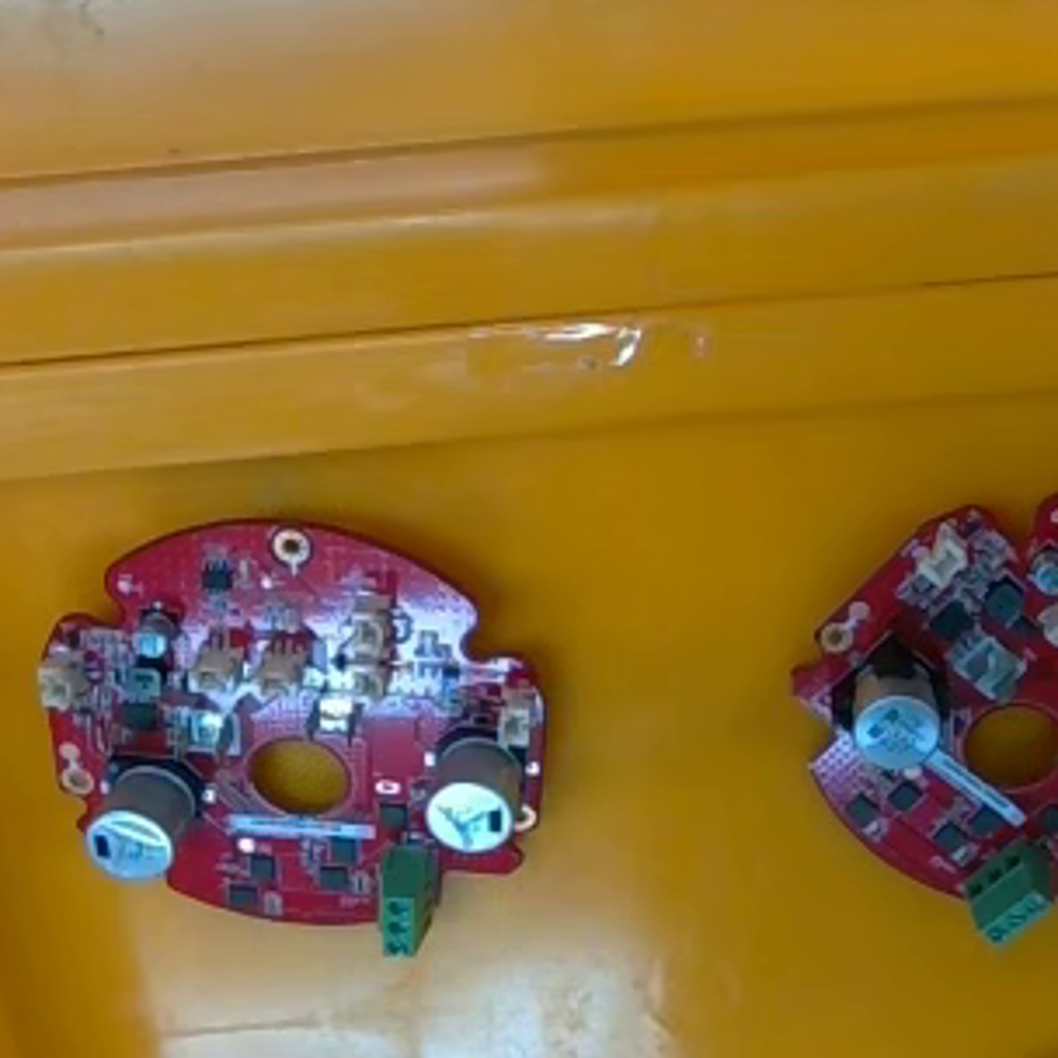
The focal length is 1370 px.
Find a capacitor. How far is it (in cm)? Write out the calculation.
Position in the image: (144, 819)
Edges: (113, 877), (169, 764)
Span in pixels = sqrt((169 - 113)^2 + (877 - 764)^2) = 126 px
Actual span ≈ 2.2 cm
Depth = focal length * actual span / span in pixels = 1370 * 2.2 / 126 = 23.9 cm
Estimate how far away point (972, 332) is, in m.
0.180
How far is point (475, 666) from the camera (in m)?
0.249
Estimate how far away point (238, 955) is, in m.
0.282
